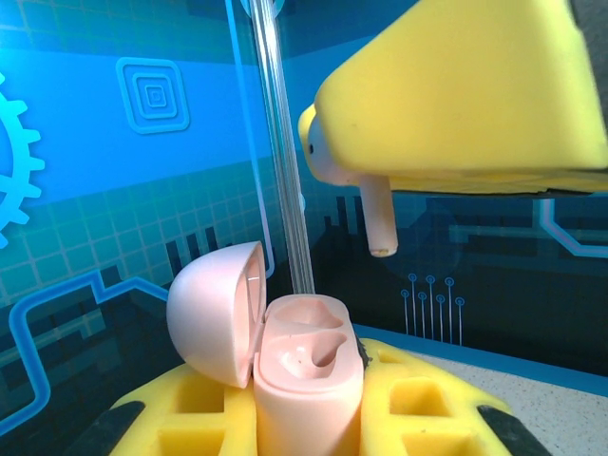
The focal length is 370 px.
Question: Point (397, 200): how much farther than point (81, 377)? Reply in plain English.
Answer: It's 209 millimeters farther away.

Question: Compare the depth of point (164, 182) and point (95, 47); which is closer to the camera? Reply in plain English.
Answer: Point (95, 47) is closest.

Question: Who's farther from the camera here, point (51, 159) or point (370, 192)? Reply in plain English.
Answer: It would be point (51, 159).

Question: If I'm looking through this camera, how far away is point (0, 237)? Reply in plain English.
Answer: 443 millimeters or so.

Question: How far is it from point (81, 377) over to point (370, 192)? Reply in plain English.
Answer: Estimated: 597 millimeters.

